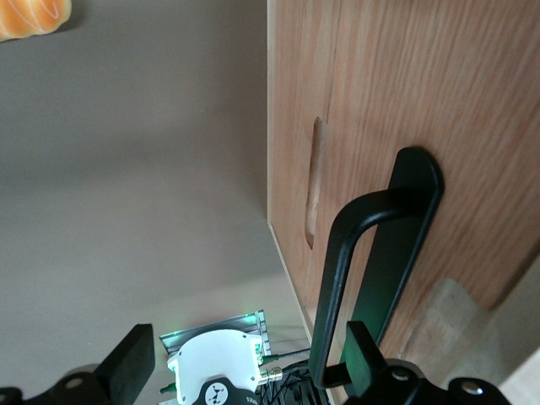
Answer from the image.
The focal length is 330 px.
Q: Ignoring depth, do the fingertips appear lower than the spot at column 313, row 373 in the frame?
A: No.
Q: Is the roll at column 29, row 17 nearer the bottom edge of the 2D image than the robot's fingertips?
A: No.
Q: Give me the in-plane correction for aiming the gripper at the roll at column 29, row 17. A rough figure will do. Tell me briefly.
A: Just 175 millimetres left and 182 millimetres up.
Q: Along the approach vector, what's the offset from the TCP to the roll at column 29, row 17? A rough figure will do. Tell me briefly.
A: The roll at column 29, row 17: 123 millimetres.
